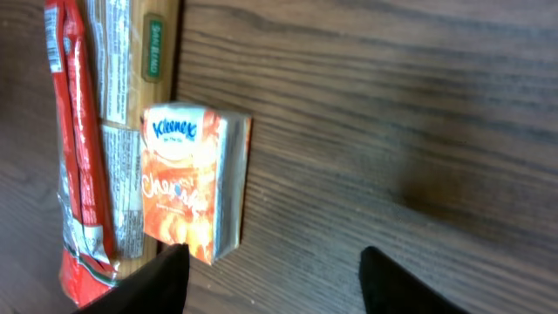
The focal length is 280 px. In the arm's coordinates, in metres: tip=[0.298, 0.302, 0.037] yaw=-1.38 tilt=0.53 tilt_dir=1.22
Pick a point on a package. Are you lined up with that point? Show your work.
Package: at (194, 151)
Where the gripper would land: (319, 215)
Offset right in the picture ≈ -0.052 m
Offset up in the picture ≈ 0.030 m
Picture right, in the arm's axes = (cos(yaw), sin(yaw)) = (cos(-1.38), sin(-1.38)) = (0.190, -0.982)
Picture up, in the arm's axes = (-sin(yaw), cos(yaw)) = (0.982, 0.190)
Move = offset right × picture right + offset up × picture up = -0.052 × (0.190, -0.982) + 0.030 × (0.982, 0.190) = (0.020, 0.057) m
Target = tip + move = (0.298, 0.302) + (0.020, 0.057) = (0.318, 0.359) m
Length of the move = √(0.020² + 0.057²) = 0.060 m
Lined up (within 0.02 m)? 0.060 ≥ 0.02, so no
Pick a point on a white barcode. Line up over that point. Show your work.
White barcode: at (51, 12)
Where the gripper would land: (319, 215)
Offset right in the picture ≈ -0.135 m
Offset up in the picture ≈ 0.098 m
Picture right, in the arm's axes = (cos(yaw), sin(yaw)) = (cos(-1.38), sin(-1.38)) = (0.190, -0.982)
Picture up, in the arm's axes = (-sin(yaw), cos(yaw)) = (0.982, 0.190)
Move = offset right × picture right + offset up × picture up = -0.135 × (0.190, -0.982) + 0.098 × (0.982, 0.190) = (0.071, 0.151) m
Target = tip + move = (0.298, 0.302) + (0.071, 0.151) = (0.369, 0.453) m
Length of the move = √(0.071² + 0.151²) = 0.167 m
Lined up to begin with (within 0.02 m)? 0.167 ≥ 0.02, so no
